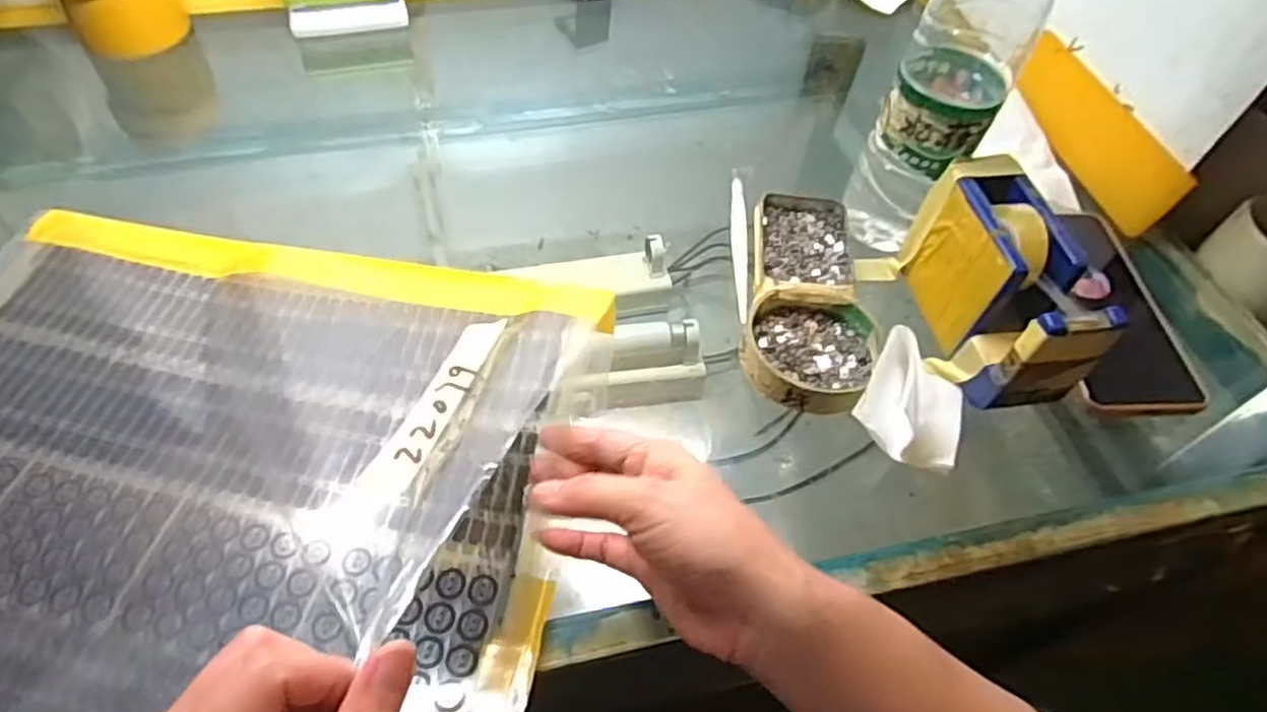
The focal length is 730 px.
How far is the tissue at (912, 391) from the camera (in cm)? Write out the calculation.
Edge pixels: (905, 325), (905, 464)
True span ~ 7.9 cm
Span in the image = 464 - 325 = 139 px
Depth = focal length * true span / span in the image = 730 * 7.9 / 139 = 41.5 cm
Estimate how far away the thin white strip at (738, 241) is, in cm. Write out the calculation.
Edge pixels: (737, 175), (741, 325)
True span ~ 10.1 cm
Span in the image = sqrt((741 - 737)**2 + (325 - 175)**2) = 150 px
Depth = focal length * true span / span in the image = 730 * 10.1 / 150 = 49.2 cm
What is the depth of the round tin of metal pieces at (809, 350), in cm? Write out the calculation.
Edge pixels: (740, 349), (878, 349)
True span ~ 8.2 cm
Span in the image = 878 - 740 = 138 px
Depth = focal length * true span / span in the image = 730 * 8.2 / 138 = 43.4 cm
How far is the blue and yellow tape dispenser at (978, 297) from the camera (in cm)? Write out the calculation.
Edge pixels: (932, 185), (1088, 377)
True span ~ 14.6 cm
Span in the image = sqrt((1088 - 932)**2 + (377 - 185)**2) = 247 px
Depth = focal length * true span / span in the image = 730 * 14.6 / 247 = 43.1 cm
